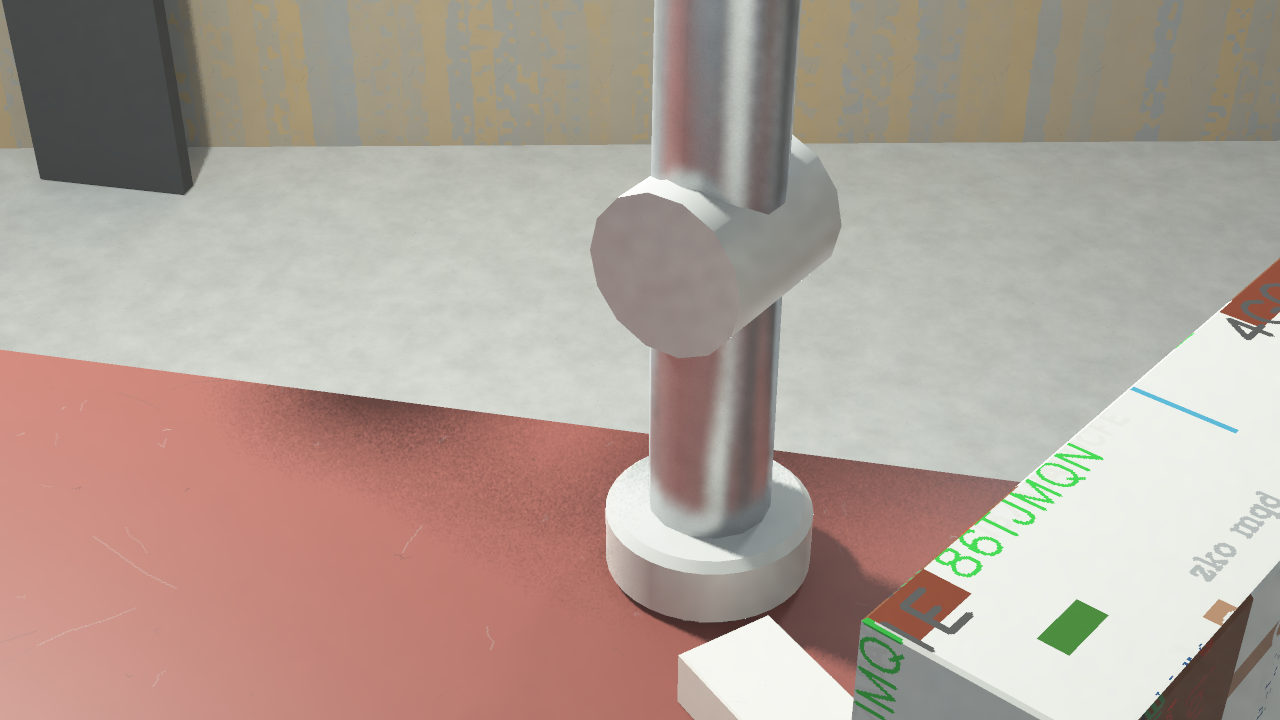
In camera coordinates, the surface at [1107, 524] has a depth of 328 mm.
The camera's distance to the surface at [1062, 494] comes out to 336 mm.
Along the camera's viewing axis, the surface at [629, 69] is 3173 mm out.
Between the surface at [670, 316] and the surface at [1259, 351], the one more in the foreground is the surface at [1259, 351].
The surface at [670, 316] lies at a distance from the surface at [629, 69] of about 2559 mm.
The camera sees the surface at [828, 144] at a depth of 3260 mm.
